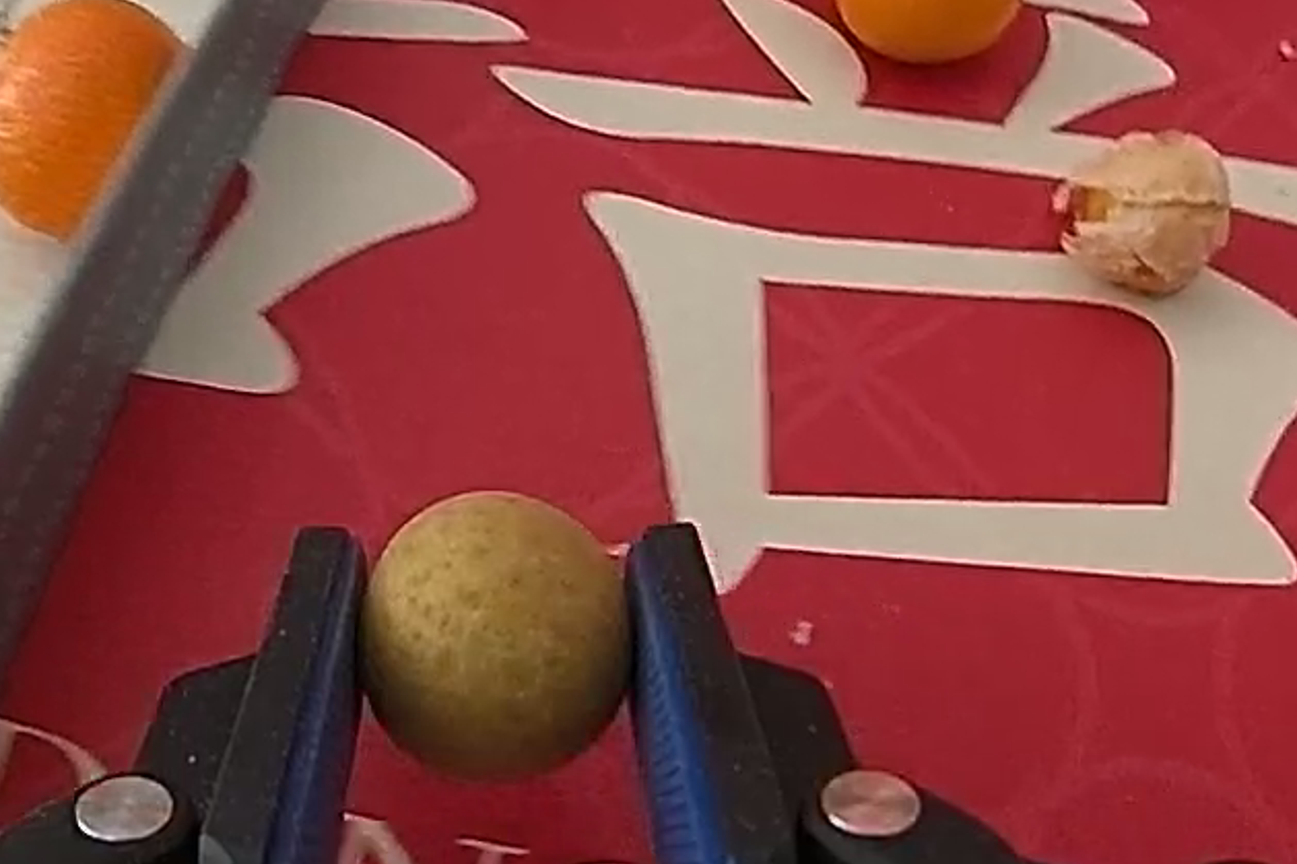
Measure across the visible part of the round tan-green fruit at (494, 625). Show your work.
True size ~ 2.6 cm
Opposite edges: (494, 491), (494, 780)
Size in pixels = 780 - 491 = 289 px
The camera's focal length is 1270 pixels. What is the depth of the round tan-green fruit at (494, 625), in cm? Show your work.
Depth = focal length * true size / size in pixels = 1270 * 2.6 / 289 = 11.4 cm
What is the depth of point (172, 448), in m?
0.168
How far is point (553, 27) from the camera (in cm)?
23.1
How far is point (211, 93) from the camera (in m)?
0.177
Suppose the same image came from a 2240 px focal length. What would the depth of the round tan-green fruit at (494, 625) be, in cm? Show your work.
Depth = focal length * true size / size in pixels = 2240 * 2.6 / 289 = 20.2 cm
